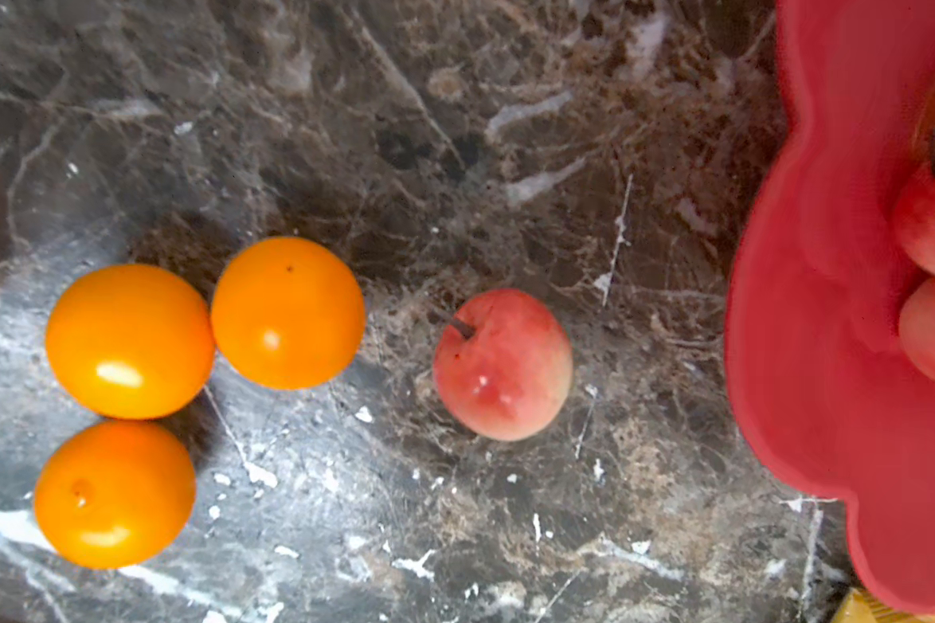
Which side of the orange fruit near [290, 315] needs a block so the pink fruit near [502, 367] can't slide sideways into it, left or right, from the camera's view?
a) left b) right
b) right

If objects are stored in an array ordered by image column, with index 0 at the left, which gets index 0: the orange fruit near [290, 315] or the pink fruit near [502, 367]?
a) the pink fruit b) the orange fruit
b) the orange fruit

